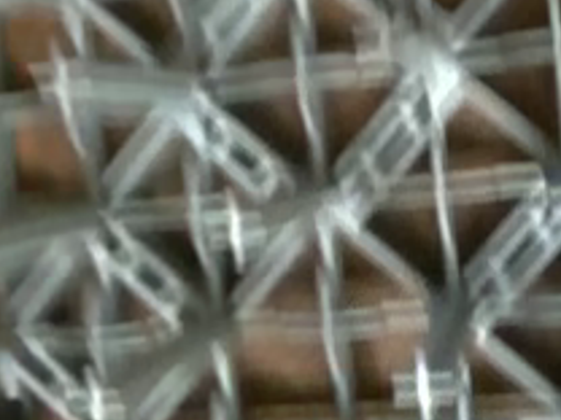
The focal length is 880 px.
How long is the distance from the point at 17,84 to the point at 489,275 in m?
0.17

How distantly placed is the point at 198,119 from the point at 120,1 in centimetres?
4.6

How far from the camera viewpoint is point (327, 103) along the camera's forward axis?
26.7cm

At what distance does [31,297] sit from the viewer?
0.30 meters

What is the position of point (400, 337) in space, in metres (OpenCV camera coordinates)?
(0.038, 0.039, 0.271)

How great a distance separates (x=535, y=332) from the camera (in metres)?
0.26

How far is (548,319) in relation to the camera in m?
0.25

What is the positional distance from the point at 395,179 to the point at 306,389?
7.4cm

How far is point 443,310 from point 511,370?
27 mm

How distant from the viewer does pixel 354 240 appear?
0.27m

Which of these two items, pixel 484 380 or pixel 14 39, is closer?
pixel 484 380

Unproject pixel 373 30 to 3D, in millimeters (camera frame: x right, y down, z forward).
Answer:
(29, -54, 260)

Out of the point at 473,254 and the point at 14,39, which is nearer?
the point at 473,254

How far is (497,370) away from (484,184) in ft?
0.18

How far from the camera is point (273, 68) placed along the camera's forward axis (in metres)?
0.27

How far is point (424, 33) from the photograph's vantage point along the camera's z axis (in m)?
0.26

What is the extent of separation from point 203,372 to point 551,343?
4.34 inches

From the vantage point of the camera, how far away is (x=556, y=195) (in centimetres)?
25.0

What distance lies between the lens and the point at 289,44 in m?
0.27

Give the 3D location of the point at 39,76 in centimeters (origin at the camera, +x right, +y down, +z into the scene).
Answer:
(-7.8, -4.4, 29.7)
